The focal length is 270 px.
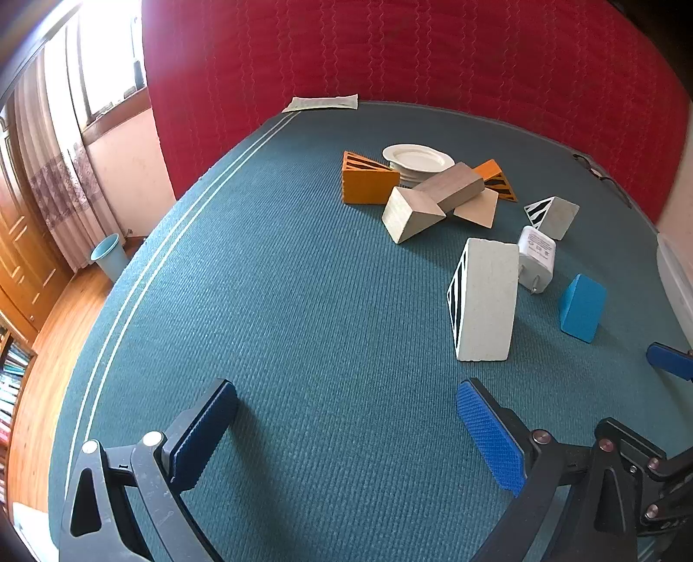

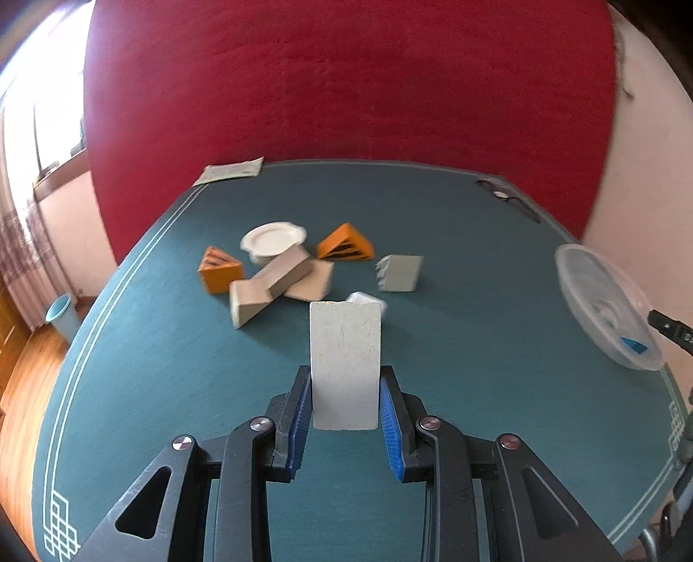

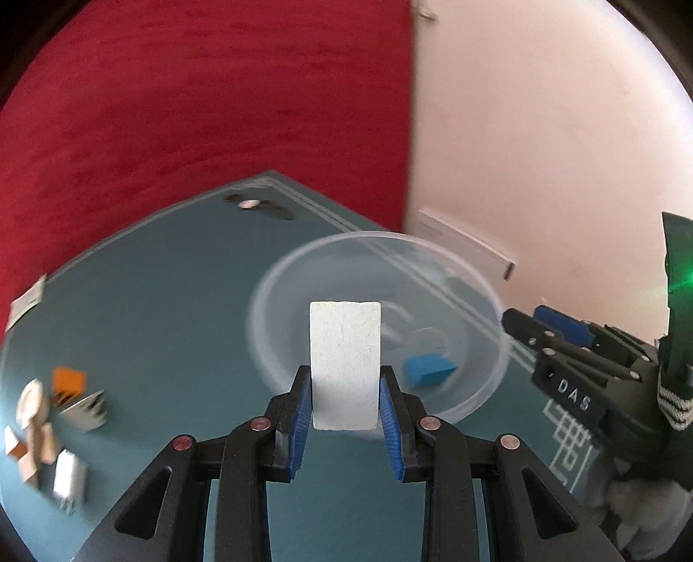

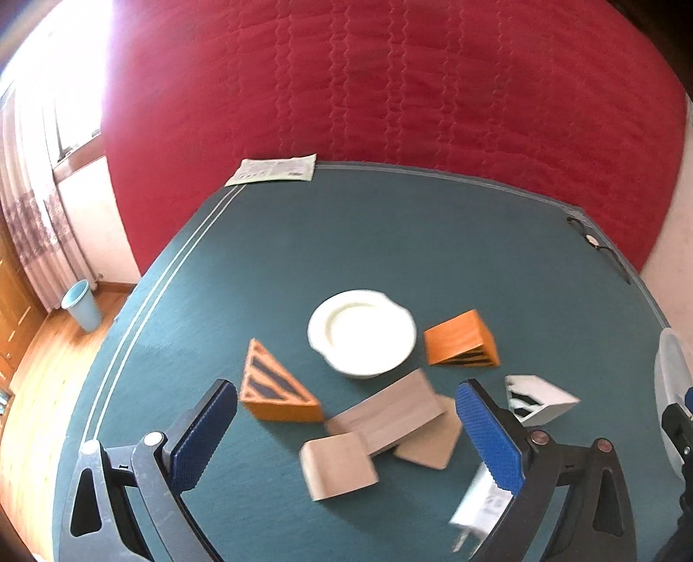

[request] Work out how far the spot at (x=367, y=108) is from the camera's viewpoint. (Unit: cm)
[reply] 38.1 cm
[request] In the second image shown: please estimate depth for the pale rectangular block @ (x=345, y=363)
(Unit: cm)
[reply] 11.0 cm
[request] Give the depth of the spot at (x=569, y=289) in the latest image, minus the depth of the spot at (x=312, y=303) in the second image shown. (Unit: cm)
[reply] 12.6 cm
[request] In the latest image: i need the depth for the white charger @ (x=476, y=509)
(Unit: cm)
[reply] 9.1 cm
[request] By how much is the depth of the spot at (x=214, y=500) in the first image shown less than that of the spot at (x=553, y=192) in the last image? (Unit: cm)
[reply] 35.1 cm
